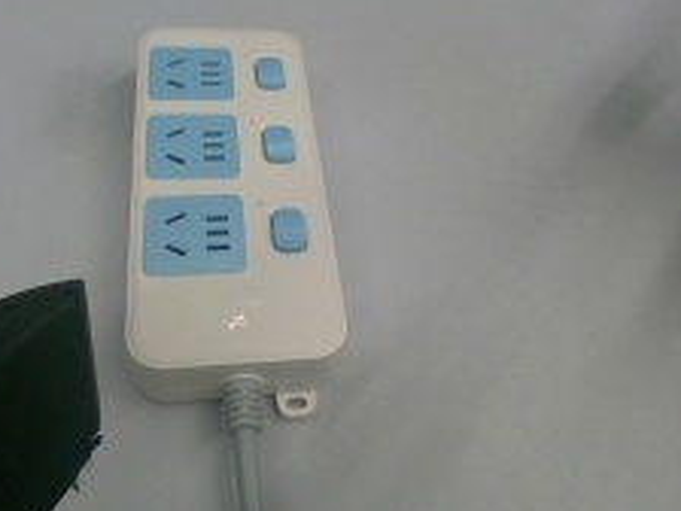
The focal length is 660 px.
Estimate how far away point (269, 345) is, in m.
0.21
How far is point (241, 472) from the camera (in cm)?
20.3
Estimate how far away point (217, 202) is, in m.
0.24
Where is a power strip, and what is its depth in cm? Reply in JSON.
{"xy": [232, 269], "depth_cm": 22.4}
